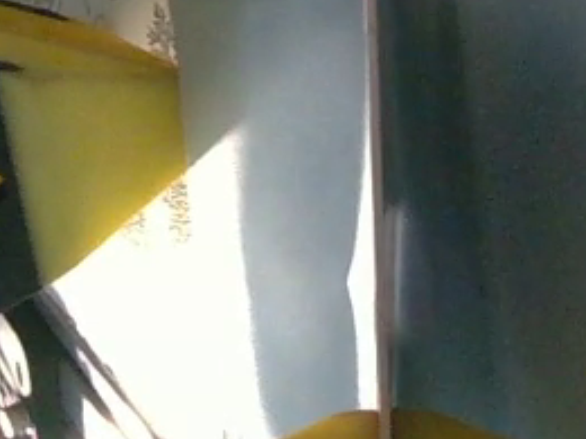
pixel column 57, row 66 vs pixel column 442, row 5 nearer camera:
Pixel column 442, row 5.
depth to pixel column 156, row 383:
0.229 meters.
depth reading for pixel column 449, row 246:
0.115 meters.
less depth (pixel column 528, row 433 vs pixel column 557, row 68):
Pixel column 557, row 68.
Euclidean distance pixel column 505, row 158 to pixel column 528, row 433:
0.036 meters.
camera range to pixel column 505, row 158:
0.103 meters.
